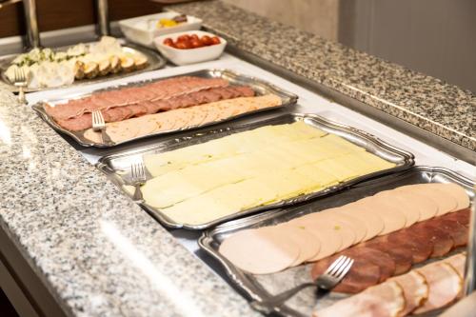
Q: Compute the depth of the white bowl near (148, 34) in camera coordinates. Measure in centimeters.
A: 255.2 centimeters
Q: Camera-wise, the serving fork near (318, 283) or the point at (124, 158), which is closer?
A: the serving fork near (318, 283)
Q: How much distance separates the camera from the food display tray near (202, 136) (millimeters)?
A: 2046 millimeters
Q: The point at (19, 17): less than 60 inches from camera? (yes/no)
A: no
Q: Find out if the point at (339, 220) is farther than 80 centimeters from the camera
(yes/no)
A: yes
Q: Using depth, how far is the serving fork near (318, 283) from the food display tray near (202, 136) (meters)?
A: 0.579 meters
